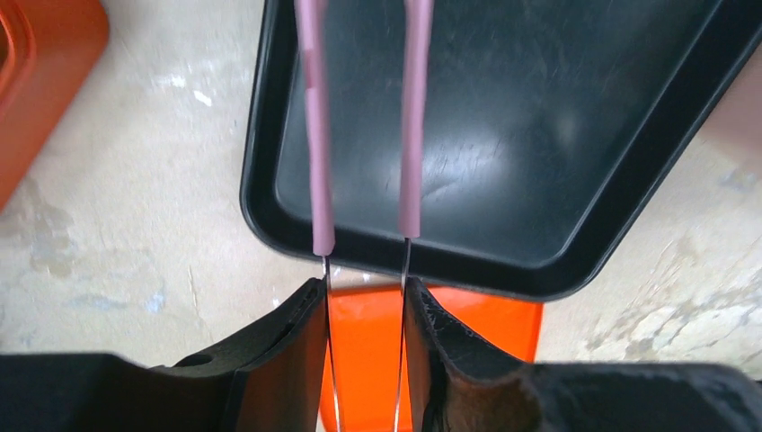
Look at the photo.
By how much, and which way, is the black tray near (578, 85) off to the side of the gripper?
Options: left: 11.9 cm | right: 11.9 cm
right: 11.9 cm
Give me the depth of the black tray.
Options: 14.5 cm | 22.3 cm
22.3 cm
